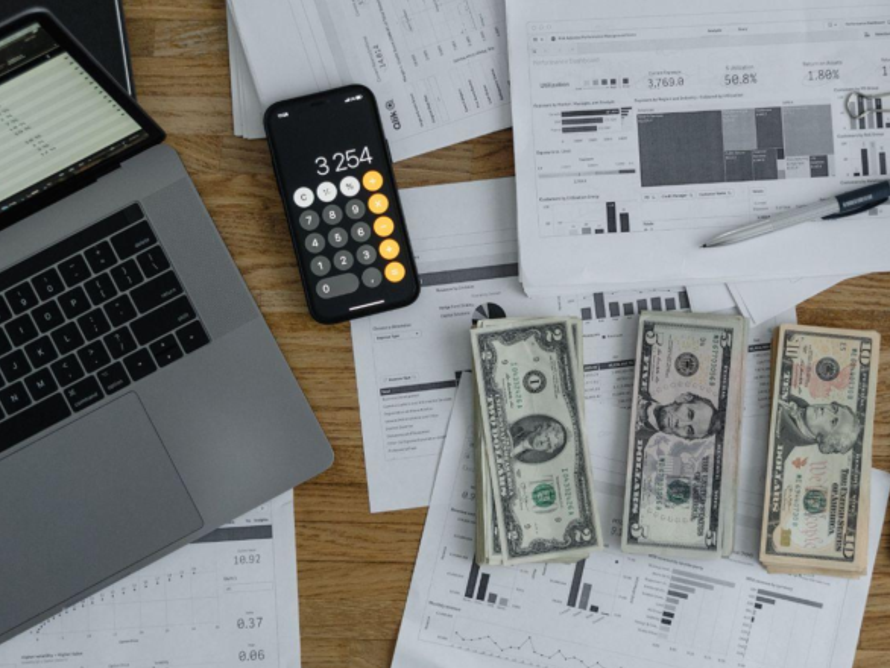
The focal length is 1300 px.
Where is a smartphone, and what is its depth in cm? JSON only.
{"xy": [342, 204], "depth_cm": 82.7}
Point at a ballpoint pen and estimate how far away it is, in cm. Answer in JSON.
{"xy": [816, 211], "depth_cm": 83.1}
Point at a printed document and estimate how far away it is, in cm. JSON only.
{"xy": [140, 655], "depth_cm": 82.9}
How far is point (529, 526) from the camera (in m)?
0.831
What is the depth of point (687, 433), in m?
0.836
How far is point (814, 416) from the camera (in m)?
0.838
